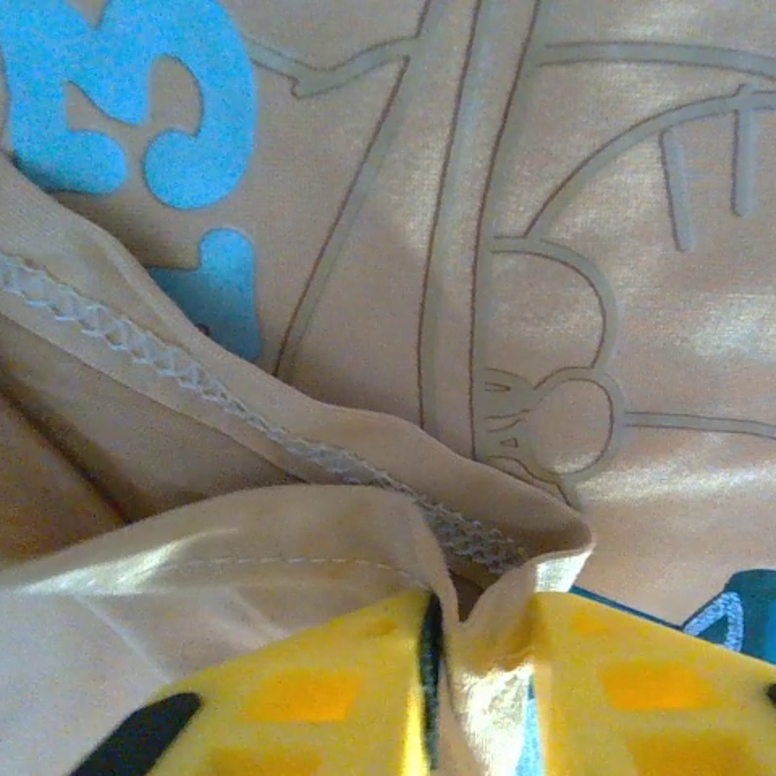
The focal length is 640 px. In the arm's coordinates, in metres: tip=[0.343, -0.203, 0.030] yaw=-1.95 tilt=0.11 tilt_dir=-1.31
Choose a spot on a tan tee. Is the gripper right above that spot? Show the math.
Tan tee: pixel (361, 469)
Where the gripper would land: (483, 623)
Gap right in the image ≈ -0.016 m
Gap up in the image ≈ 0.024 m
Image right, in the arm's axes = (cos(yaw), sin(yaw)) = (cos(-1.95), sin(-1.95)) = (-0.370, -0.929)
Image up, in the arm's axes = (-sin(yaw), cos(yaw)) = (0.929, -0.370)
Move = gap right * image right + gap up * image up = -0.016 * (-0.370, -0.929) + 0.024 * (0.929, -0.370) = (0.028, 0.006) m
Target = tip + move = (0.343, -0.203) + (0.028, 0.006) = (0.371, -0.197) m
Distance to move = sqrt(0.028^2 + 0.006^2) = 0.029 m
Lined up (within 0.02 m)? 0.029 >= 0.02, so no
